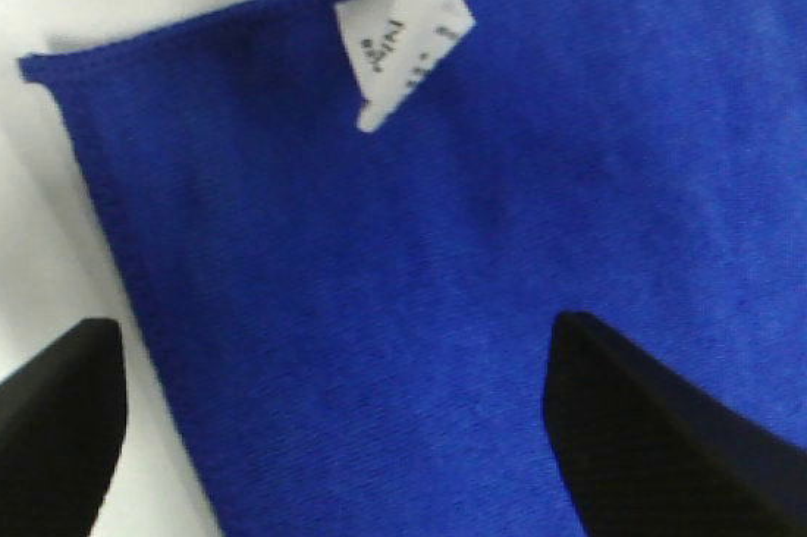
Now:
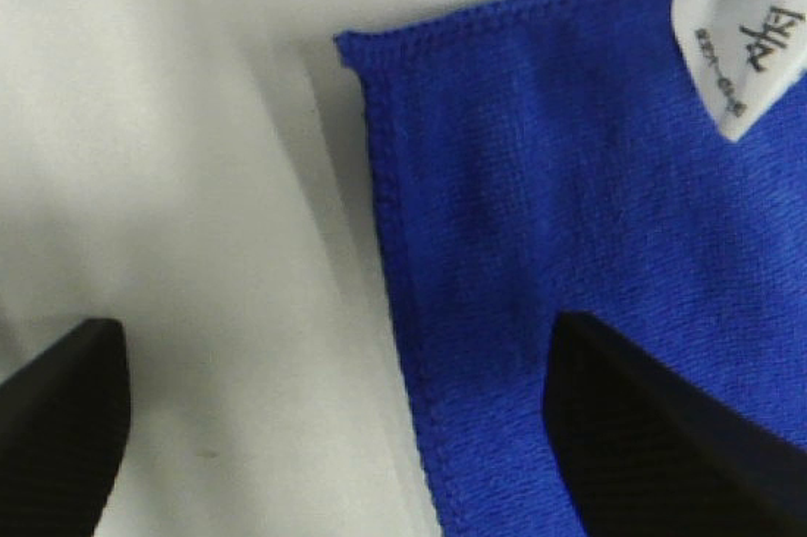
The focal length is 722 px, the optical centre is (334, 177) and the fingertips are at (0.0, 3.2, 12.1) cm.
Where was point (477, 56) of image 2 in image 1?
[173, 69]
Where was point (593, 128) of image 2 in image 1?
[290, 126]
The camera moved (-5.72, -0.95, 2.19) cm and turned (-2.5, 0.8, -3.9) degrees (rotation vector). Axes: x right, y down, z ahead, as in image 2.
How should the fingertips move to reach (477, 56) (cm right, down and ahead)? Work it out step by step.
Same point in image 1: (173, 69)
Lens distortion: small
Corrected for the turn = (173, 69) rotated by (2.5, -0.8, 3.9) degrees = (170, 25)
Parallax in x = 170 - 477 = -307 px
Pixels from centre = 170 - 334 = -164 px
Depth = (focal length × move right - pixels from centre × move ahead) / parallax = (722 × (-5.72) - (-164) × 2.19) / (-307) = (-4129.84 - (-359.16)) / (-307) = -3770.68 / (-307) = 12.3 cm
Right of the camera = (x - centre x) × depth / focal length = (477 - 334) × 12.3 / 722 = 2.4 cm
Down from the camera = (y - centre y) × depth / focal length = (56 - 177) × 12.3 / 722 = -2.1 cm
From the fingertips = (right, down, depth) - fingertips = (2.4, -2.1, 12.3) - (0.0, 3.2, 12.1) = (2.4, -5.3, 0.2) cm
If I closed now, would that point be between the fingertips? no
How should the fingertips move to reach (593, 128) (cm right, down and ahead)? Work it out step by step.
Same point in image 1: (290, 126)
Lens distortion: small
Corrected for the turn = (290, 126) rotated by (2.5, -0.8, 3.9) degrees = (284, 91)
Parallax in x = 284 - 593 = -309 px
Pixels from centre = 284 - 334 = -50 px
Depth = (focal length × move right - pixels from centre × move ahead) / parallax = (722 × (-5.72) - (-50) × 2.19) / (-309) = (-4129.84 - (-109.5)) / (-309) = -4020.34 / (-309) = 13.0 cm
Right of the camera = (x - centre x) × depth / focal length = (593 - 334) × 13.0 / 722 = 4.7 cm
Down from the camera = (y - centre y) × depth / focal length = (128 - 177) × 13.0 / 722 = -0.9 cm
From the fingertips = (right, down, depth) - fingertips = (4.7, -0.9, 13.0) - (0.0, 3.2, 12.1) = (4.7, -4.1, 0.9) cm
If I closed now, would that point be between the fingertips? no
